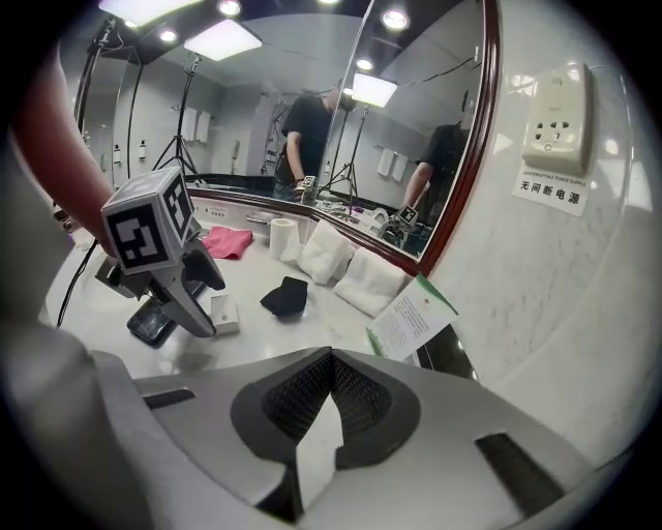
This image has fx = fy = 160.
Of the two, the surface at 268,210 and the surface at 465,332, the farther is the surface at 268,210.
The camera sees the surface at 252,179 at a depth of 1834 mm.
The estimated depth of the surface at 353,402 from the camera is 78 mm.
